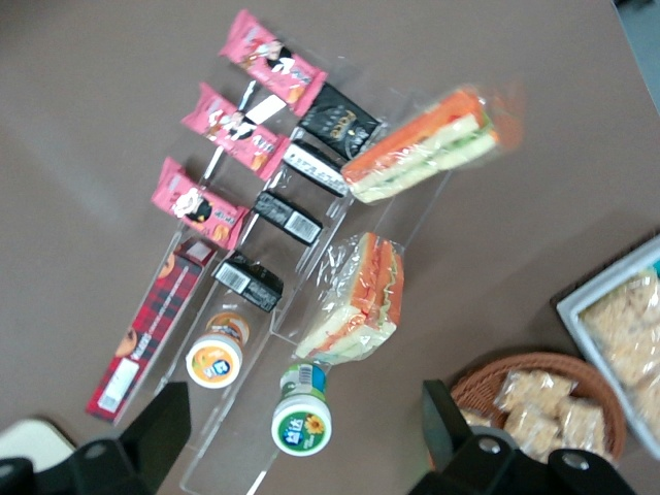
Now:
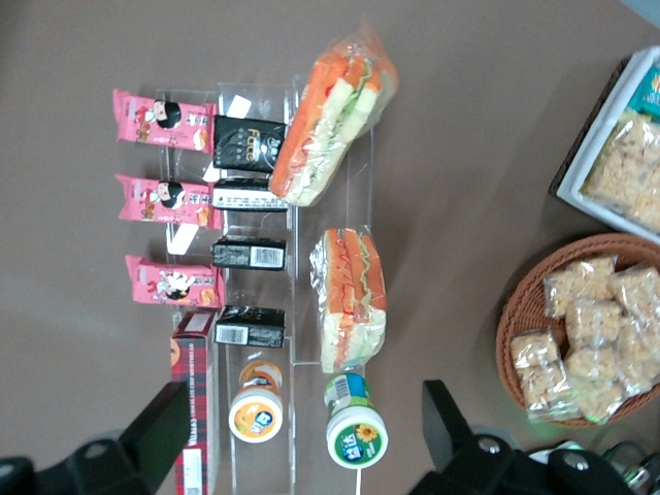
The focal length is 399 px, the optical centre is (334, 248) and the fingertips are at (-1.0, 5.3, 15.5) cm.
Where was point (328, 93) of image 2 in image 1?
[452, 120]
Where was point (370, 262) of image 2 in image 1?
[396, 280]
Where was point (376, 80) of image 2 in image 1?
[497, 133]
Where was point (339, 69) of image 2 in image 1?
[472, 106]
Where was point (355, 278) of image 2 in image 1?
[379, 286]
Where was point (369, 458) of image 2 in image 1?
[304, 449]
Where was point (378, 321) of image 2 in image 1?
[386, 333]
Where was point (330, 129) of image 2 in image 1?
[433, 150]
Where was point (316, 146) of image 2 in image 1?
[409, 157]
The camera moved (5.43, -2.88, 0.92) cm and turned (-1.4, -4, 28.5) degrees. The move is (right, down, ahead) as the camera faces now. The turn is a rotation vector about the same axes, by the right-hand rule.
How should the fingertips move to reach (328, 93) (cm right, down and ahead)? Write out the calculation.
In image 1: (452, 120)
Lens distortion: small
With the camera's turn undone = (452, 120) rotated by (1.4, 4, -28.5) degrees = (402, 58)
Shift in x = 402 - 328 = 74 px
Pixels from centre = 402 - 334 = 68 px
Depth = (focal length * move right - pixels from centre * move ahead) / shift = (399 * 5.43 - 68 * 0.92) / 74 = (2166.57 - 62.56) / 74 = 2104.01 / 74 = 28.4 cm
Right of the camera = (x - centre x) * depth / focal length = (328 - 334) * 28.4 / 399 = -0.4 cm
Down from the camera = (y - centre y) * depth / focal length = (93 - 248) * 28.4 / 399 = -11.0 cm
Offset = (right, down, depth) - fingertips = (-0.4, -11.0, 28.4) - (-1.0, 5.3, 15.5) = (0.6, -16.3, 12.9) cm
Between the fingers? no
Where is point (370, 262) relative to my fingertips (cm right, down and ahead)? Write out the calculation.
In image 1: (396, 280)
Lens distortion: small
With the camera's turn undone = (396, 280) rotated by (1.4, 4, -28.5) degrees = (429, 230)
Shift in x = 429 - 370 = 59 px
Pixels from centre = 429 - 334 = 95 px
Depth = (focal length * move right - pixels from centre * move ahead) / shift = (399 * 5.43 - 95 * 0.92) / 59 = (2166.57 - 87.4) / 59 = 2079.17 / 59 = 35.2 cm
Right of the camera = (x - centre x) * depth / focal length = (370 - 334) * 35.2 / 399 = 3.2 cm
Down from the camera = (y - centre y) * depth / focal length = (262 - 248) * 35.2 / 399 = 1.2 cm
Offset = (right, down, depth) - fingertips = (3.2, 1.2, 35.2) - (-1.0, 5.3, 15.5) = (4.2, -4.1, 19.7) cm
Between the fingers? no
